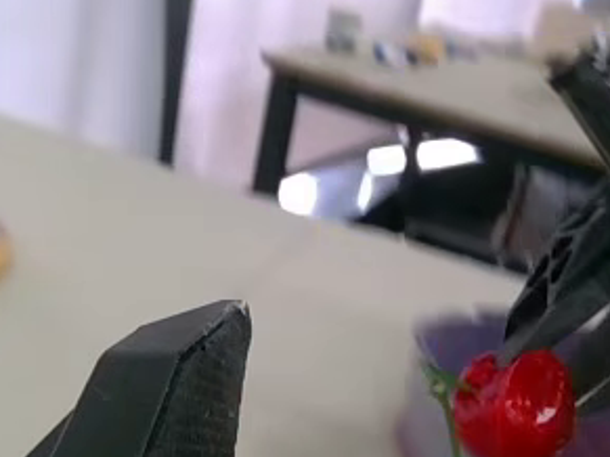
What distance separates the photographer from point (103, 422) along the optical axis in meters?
0.07

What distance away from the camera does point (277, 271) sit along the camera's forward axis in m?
0.68

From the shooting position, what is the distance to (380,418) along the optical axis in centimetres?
49.7

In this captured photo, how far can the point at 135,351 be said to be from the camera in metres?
0.08

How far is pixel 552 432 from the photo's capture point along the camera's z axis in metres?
0.15
